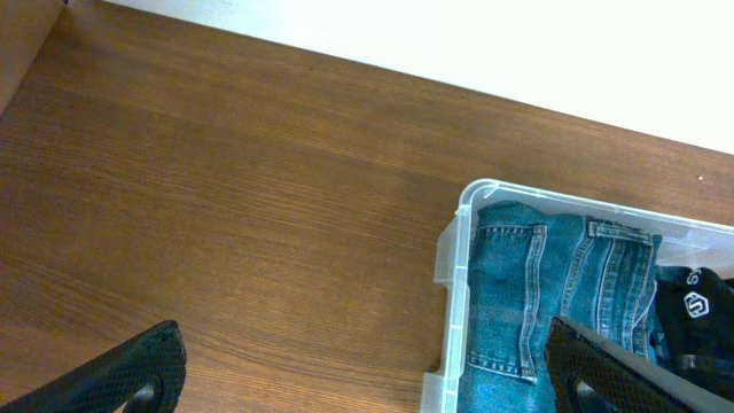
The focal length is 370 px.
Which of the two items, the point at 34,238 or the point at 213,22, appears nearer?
the point at 34,238

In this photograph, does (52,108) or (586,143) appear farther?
(586,143)

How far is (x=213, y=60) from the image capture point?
516 mm

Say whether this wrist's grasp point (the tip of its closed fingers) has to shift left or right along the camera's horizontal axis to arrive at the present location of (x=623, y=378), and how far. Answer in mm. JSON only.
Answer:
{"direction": "right", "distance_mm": 48}

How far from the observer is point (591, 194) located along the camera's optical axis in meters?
0.518

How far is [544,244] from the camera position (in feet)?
1.155

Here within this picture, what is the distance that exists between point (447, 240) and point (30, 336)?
1.548ft

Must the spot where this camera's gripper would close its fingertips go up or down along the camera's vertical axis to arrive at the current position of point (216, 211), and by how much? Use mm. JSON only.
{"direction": "up", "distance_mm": 29}

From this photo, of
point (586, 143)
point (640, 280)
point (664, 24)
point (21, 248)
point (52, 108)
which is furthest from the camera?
point (586, 143)

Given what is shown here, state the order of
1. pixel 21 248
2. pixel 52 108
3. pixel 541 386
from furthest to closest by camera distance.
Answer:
pixel 52 108, pixel 21 248, pixel 541 386

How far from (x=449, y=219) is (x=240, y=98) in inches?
12.73

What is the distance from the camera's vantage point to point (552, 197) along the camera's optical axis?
1.150 ft

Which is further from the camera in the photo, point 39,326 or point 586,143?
point 586,143

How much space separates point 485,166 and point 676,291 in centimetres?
24.9

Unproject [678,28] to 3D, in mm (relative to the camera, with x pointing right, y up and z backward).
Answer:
(330, 191, -392)

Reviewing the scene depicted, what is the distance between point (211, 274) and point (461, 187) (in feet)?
1.091

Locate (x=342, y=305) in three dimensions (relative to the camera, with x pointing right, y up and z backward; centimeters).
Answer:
(-3.0, -11.6, -44.0)

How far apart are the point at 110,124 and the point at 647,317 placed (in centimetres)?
66.2

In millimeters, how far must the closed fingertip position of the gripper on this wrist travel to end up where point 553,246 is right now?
313

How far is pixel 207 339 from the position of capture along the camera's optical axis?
1.358 ft

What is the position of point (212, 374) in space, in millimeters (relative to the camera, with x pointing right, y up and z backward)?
(-170, -182, -404)

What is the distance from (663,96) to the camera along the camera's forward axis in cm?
48.4

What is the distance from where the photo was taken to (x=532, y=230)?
353mm

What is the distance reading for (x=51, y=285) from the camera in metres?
0.413

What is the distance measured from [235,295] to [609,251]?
1.304 feet

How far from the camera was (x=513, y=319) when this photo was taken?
34.1cm

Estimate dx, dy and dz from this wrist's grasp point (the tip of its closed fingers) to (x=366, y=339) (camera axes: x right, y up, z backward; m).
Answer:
(-0.001, -0.119, -0.337)
